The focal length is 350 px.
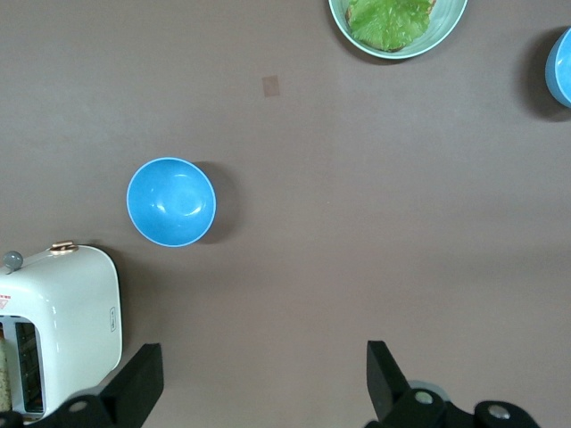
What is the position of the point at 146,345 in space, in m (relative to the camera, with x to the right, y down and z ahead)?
(-0.060, 0.054, 0.145)

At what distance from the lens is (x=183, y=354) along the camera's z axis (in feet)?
2.013

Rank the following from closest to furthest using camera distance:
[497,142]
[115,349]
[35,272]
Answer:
[35,272] → [497,142] → [115,349]

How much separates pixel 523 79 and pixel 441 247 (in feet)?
0.919

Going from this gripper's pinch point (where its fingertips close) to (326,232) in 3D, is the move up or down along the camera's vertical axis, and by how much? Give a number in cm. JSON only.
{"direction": "up", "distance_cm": 3.9}

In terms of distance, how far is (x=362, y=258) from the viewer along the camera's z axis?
571mm

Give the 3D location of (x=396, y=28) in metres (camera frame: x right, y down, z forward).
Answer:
(0.150, -0.263, 0.475)

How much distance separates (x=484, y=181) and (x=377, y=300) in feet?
0.844

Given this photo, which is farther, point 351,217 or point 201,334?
point 201,334

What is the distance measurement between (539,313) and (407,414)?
2.056 ft

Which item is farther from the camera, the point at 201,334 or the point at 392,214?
the point at 201,334

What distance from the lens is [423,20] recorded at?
472mm

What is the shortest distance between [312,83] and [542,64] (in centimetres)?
34.1

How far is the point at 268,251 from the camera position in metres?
0.575

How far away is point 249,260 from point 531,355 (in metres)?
0.510

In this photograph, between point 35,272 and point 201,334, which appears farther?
point 201,334

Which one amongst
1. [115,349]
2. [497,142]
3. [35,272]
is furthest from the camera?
[115,349]

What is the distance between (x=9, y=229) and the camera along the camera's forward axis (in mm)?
585

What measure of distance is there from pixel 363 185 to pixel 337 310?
0.217 meters

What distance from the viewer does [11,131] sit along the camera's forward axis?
0.556 meters

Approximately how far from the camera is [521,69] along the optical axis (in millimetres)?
512

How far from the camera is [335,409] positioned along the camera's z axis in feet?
2.039

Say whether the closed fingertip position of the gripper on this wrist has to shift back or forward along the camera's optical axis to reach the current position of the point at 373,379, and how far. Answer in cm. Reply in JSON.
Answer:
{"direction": "back", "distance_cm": 2.8}

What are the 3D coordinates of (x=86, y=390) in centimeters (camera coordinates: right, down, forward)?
(-27.9, 23.8, 47.4)

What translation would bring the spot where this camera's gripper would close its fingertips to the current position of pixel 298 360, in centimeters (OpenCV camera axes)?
(2.8, 19.0, 44.3)

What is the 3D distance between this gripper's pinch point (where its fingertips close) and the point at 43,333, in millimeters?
413

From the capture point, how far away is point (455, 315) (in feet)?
1.908
